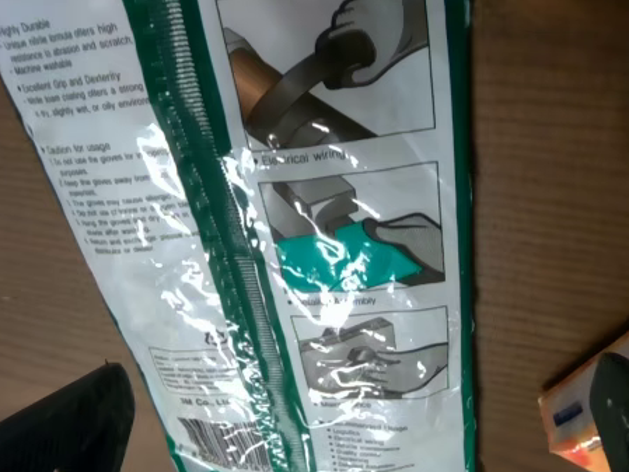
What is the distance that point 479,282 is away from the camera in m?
0.151

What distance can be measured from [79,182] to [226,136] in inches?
2.15

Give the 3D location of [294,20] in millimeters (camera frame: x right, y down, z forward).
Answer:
(-5, -53, 113)

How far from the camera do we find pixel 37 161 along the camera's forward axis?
16.3cm

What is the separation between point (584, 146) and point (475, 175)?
31mm

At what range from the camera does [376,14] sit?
0.364 ft

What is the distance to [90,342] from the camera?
0.204 m

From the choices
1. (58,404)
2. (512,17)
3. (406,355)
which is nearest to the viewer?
(58,404)

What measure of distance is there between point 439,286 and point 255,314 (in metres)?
0.062

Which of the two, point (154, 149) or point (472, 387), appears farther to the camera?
point (472, 387)

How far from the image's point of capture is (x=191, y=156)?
13.4cm

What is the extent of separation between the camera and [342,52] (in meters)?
0.114

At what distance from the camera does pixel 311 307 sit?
0.497ft

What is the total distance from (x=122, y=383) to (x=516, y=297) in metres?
0.122

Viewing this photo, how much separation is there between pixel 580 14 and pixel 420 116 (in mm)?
47

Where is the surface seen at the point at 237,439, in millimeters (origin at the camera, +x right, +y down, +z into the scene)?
(-32, 85, 194)

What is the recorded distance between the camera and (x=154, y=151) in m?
0.137

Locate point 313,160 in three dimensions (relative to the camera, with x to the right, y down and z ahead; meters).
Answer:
(0.000, -0.021, 0.127)

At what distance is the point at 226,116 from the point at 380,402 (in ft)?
0.376

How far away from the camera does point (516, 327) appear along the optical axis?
0.157m

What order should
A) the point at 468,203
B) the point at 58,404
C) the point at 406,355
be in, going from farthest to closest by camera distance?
1. the point at 406,355
2. the point at 468,203
3. the point at 58,404

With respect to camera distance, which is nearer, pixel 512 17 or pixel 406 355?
pixel 512 17

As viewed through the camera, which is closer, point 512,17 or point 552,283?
point 512,17
